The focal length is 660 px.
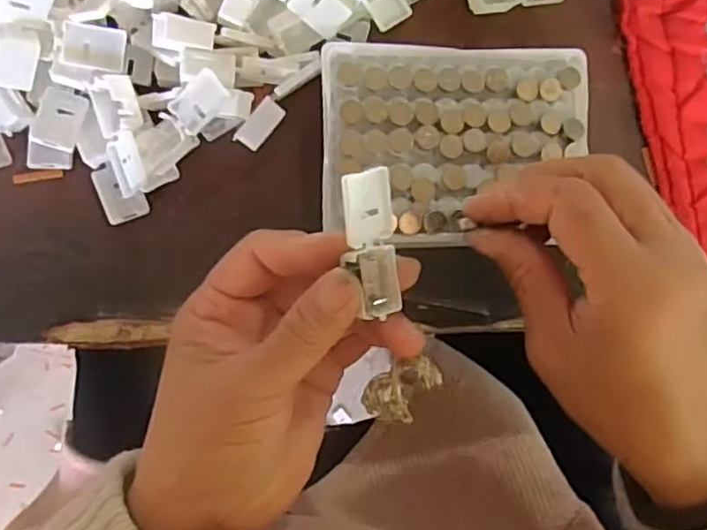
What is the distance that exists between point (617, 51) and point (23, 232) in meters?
0.320

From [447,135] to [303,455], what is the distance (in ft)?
0.510

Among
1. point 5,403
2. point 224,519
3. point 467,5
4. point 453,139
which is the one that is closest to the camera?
point 224,519

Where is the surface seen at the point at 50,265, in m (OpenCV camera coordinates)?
(-0.144, 0.000, 0.326)

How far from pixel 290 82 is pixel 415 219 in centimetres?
9.0

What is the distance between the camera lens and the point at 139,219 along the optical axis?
0.327 metres

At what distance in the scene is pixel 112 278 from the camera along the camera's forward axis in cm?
32.7

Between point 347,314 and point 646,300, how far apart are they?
10.2cm

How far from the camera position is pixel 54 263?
326 mm

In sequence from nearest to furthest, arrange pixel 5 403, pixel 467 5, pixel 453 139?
pixel 453 139 < pixel 467 5 < pixel 5 403

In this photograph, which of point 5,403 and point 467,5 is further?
point 5,403

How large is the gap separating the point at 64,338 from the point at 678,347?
0.880 ft

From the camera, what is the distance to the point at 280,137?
332 millimetres

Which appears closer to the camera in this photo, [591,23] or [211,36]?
[211,36]

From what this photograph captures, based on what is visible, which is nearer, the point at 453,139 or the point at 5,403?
the point at 453,139

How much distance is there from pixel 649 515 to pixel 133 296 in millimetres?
250

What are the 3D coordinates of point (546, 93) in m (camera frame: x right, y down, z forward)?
(0.094, -0.083, 0.309)

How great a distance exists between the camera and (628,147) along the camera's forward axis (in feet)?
1.132

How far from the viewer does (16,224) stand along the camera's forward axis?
326 millimetres

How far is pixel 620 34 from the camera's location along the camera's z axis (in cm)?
34.8

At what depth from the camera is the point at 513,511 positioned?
381mm

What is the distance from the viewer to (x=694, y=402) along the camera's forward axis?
0.230m

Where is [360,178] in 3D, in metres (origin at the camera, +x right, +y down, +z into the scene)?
(0.003, -0.030, 0.231)
